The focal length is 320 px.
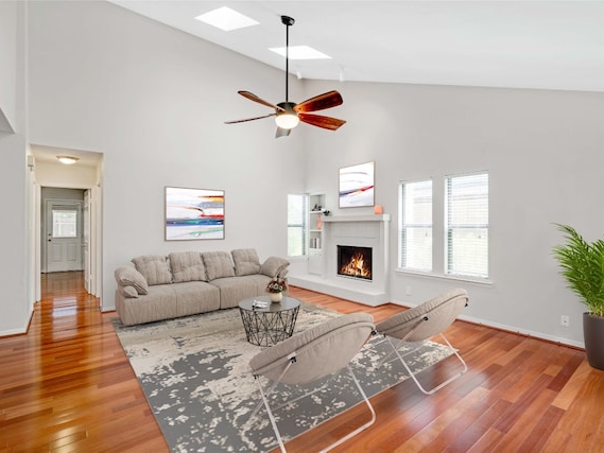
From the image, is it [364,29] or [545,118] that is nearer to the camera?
[364,29]

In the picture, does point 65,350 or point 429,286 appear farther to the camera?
point 429,286

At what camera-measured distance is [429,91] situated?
508cm

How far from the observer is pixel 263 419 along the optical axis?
7.52 ft

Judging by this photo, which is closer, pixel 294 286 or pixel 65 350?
pixel 65 350

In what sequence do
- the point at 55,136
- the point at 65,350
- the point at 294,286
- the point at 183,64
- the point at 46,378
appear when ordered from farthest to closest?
the point at 294,286
the point at 183,64
the point at 55,136
the point at 65,350
the point at 46,378

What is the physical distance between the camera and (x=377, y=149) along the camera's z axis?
592 cm

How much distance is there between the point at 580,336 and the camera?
3.73m

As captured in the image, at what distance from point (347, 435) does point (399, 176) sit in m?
4.29

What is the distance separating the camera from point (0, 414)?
232cm

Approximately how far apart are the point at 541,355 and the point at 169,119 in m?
6.23

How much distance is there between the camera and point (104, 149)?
4.97m

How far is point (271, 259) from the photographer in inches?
234

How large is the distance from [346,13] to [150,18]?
4026mm

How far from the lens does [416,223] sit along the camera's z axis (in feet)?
17.7

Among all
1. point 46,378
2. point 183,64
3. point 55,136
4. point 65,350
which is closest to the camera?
point 46,378

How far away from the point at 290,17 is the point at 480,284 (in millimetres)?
4197

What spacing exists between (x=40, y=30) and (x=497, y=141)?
21.1 ft

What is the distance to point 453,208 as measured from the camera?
490 cm

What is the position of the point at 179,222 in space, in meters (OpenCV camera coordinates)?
(-2.18, -0.08, 5.70)

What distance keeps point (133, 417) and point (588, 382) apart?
3825 millimetres

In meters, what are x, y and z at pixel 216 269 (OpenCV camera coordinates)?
(-1.50, 0.76, 5.57)

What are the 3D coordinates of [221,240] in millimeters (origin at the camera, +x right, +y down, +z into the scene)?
(-1564, 266, 6197)
